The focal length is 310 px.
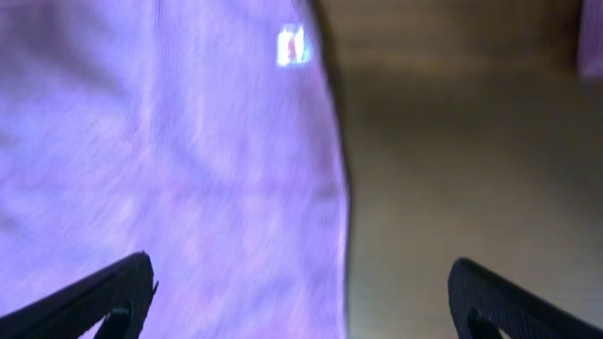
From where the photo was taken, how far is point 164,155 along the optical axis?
216 millimetres

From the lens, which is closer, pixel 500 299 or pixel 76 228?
pixel 500 299

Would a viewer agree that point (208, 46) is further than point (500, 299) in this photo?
Yes

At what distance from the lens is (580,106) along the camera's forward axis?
194mm

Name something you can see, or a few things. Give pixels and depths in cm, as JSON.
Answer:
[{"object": "small white tag", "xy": [293, 45], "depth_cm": 21.4}]

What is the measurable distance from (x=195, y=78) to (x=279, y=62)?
0.201ft

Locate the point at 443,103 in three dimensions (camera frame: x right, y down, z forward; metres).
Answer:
(0.096, -0.043, 0.202)

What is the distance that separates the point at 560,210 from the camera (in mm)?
192

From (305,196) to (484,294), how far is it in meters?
0.137

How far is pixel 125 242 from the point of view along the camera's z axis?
0.709 feet

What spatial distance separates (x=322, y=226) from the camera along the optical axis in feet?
0.670

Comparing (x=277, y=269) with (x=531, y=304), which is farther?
(x=277, y=269)

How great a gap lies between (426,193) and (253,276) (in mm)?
127

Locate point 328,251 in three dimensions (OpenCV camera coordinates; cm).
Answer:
(2.0, 5.6, 20.3)

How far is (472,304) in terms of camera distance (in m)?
0.083

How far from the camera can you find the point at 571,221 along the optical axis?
19.0cm

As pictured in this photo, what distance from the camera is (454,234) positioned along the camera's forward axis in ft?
0.645

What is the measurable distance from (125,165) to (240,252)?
10.5 cm
